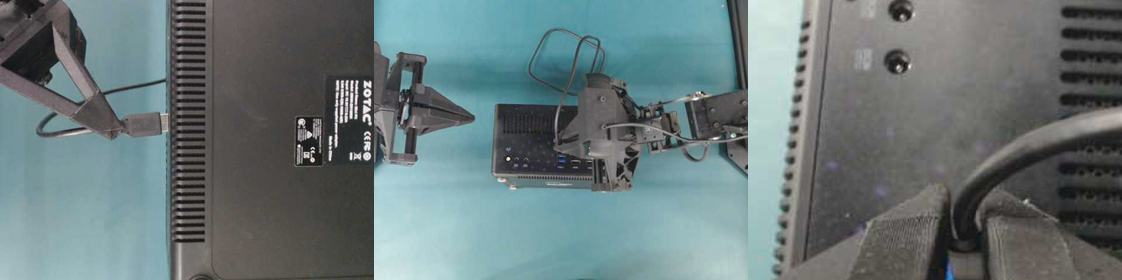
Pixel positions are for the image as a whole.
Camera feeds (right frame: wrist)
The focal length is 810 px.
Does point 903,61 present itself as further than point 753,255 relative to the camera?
No

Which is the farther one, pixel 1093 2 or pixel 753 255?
pixel 753 255

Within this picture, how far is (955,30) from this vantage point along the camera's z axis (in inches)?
8.43

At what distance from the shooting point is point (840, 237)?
19.9cm

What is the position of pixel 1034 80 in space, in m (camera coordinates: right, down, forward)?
(0.026, -0.015, 0.210)

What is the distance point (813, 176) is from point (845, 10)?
1.79 inches

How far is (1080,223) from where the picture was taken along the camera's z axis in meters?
0.201

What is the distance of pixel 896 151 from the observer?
205 mm

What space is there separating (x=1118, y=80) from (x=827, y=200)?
0.082 meters

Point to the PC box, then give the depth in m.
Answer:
(1013, 77), 0.210 m

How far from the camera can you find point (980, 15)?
0.215 meters

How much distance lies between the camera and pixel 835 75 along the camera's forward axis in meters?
0.211

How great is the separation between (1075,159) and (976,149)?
2.5 cm

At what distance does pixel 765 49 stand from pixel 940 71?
0.222 metres

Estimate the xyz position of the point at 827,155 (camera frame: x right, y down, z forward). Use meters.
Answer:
(-0.027, 0.004, 0.205)

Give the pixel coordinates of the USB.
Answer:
(965, 217)

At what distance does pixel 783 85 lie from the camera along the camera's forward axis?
408mm

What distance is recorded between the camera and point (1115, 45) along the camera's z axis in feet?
0.697
